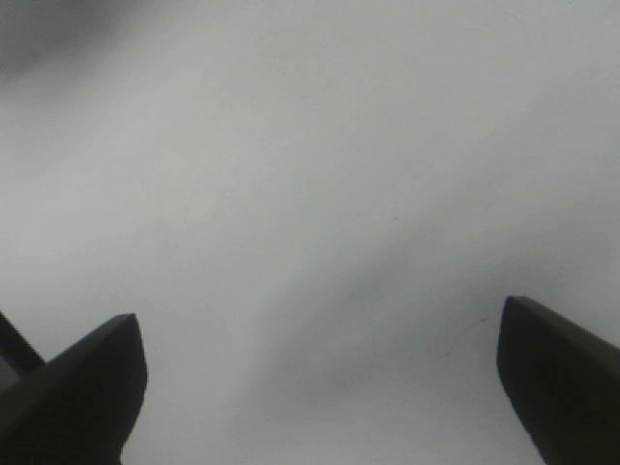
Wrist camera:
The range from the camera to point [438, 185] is 0.22 meters.
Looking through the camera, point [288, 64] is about 0.22 meters away.
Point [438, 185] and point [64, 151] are 0.17 meters apart.
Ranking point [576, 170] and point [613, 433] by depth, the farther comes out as point [576, 170].
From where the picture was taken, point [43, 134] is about 0.23 meters away.
